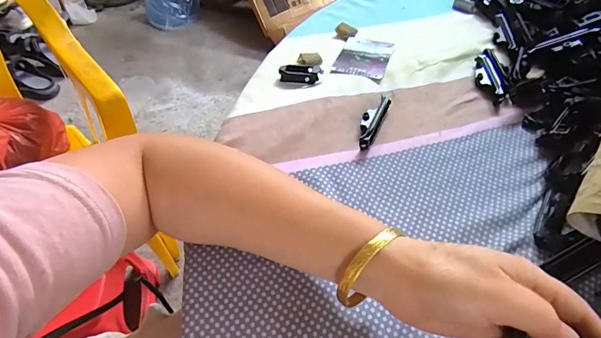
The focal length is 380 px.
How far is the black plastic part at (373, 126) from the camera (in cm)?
38.6
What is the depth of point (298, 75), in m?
0.424
